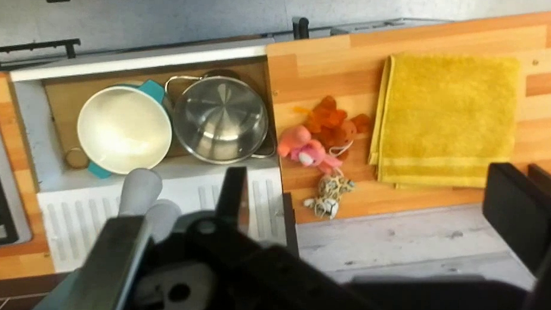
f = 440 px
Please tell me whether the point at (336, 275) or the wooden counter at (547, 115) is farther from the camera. the wooden counter at (547, 115)
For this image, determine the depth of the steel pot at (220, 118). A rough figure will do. 63 centimetres
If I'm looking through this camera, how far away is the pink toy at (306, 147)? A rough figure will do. 55 centimetres
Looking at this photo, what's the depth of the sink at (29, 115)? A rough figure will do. 59 centimetres
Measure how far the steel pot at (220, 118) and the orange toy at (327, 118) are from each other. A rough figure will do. 17 centimetres
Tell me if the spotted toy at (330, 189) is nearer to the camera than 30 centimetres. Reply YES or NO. NO
